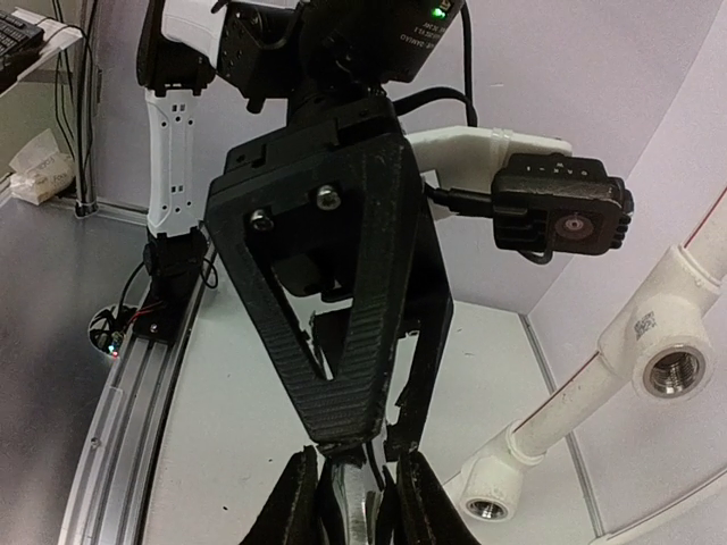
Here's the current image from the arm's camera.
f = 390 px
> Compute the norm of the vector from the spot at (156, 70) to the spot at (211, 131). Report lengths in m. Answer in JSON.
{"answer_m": 0.280}
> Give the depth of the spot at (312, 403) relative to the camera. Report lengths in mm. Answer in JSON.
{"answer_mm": 88}
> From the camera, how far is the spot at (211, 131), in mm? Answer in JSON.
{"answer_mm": 630}
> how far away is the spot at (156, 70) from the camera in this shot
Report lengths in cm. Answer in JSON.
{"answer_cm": 35.4}
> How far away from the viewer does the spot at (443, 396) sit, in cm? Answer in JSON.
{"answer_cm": 64.6}
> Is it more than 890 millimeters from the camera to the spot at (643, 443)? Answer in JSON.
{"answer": false}
